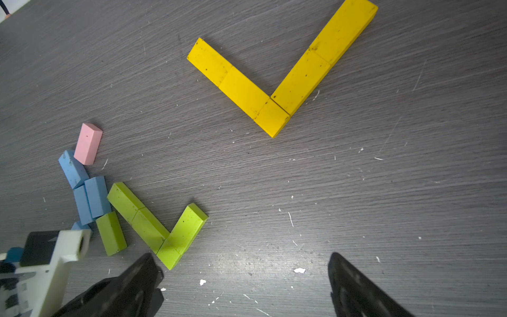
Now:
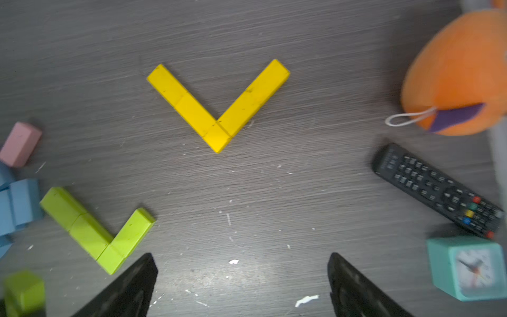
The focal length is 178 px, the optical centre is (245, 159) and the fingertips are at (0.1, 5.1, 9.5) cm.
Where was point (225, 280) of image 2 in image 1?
[289, 291]
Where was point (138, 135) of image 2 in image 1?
[183, 124]
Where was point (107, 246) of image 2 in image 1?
[164, 241]
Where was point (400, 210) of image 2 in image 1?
out of view
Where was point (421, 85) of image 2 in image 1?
out of view
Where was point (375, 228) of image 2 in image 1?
out of view
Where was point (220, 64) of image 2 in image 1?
[270, 21]
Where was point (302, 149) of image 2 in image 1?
[399, 122]
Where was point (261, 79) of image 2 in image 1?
[330, 28]
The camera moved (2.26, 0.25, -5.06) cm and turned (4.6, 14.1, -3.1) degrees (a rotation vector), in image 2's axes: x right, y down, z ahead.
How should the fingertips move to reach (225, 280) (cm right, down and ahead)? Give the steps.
Same point in image 1: (289, 291)
Lens distortion: small
Corrected for the turn = (289, 291) rotated by (-4.6, -14.1, 3.1) degrees = (238, 312)
Parallax in y = 312 - 280 = 32 px
Pixels from centre = 312 - 159 = 153 px
Depth = (focal length × move down - pixels from centre × move ahead) / parallax = (178 × 0.25 - 153 × (-5.06)) / 32 = (44.5 - (-774.18)) / 32 = 818.68 / 32 = 25.6 cm
Right of the camera ≈ -3.0 cm
Down from the camera ≈ 16.3 cm
Offset = (right, down, depth) - fingertips = (-3.0, 16.3, 25.6) - (0.1, 5.1, 9.5) = (-3.1, 11.2, 16.1) cm
Between the fingers? no
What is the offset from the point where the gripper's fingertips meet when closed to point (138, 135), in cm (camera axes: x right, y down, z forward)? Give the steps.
Same point in image 1: (183, 124)
Lens distortion: small
Corrected for the turn = (183, 124) rotated by (-4.6, -14.1, 3.1) degrees = (131, 130)
Parallax in x = 131 - 138 = -7 px, too small to triangulate
Depth ≈ 27.9 cm
Right of the camera ≈ -16.9 cm
Down from the camera ≈ -3.5 cm
Offset = (right, down, depth) - fingertips = (-16.9, -3.5, 27.9) - (0.1, 5.1, 9.5) = (-17.0, -8.6, 18.4) cm
Between the fingers? no
